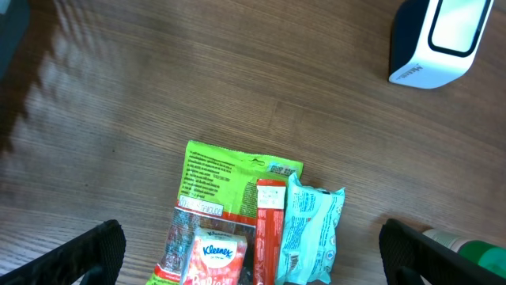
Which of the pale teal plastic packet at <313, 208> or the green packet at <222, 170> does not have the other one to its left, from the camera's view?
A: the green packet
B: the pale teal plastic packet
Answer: A: the green packet
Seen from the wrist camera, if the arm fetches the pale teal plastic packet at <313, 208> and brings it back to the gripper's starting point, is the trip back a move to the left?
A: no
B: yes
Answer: B: yes
